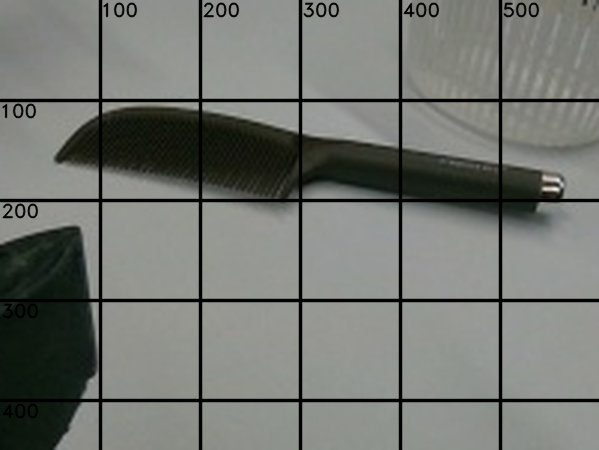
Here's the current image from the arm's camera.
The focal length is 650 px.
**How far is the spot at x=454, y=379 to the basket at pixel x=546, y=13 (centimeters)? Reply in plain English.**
My estimate is 17 centimeters.

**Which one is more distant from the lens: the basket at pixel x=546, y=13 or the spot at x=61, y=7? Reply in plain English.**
The farther one is the spot at x=61, y=7.

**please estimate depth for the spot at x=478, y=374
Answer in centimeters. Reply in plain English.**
It's about 21 centimeters away.

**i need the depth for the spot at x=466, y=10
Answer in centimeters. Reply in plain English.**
30 centimeters, roughly.

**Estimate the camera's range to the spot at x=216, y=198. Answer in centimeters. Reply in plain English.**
Around 28 centimeters.

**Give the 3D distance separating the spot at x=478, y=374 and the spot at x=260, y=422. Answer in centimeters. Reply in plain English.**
I'd say 7 centimeters.

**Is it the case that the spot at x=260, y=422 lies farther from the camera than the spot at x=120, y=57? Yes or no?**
No

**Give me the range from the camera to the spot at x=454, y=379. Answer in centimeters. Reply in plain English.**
21 centimeters.

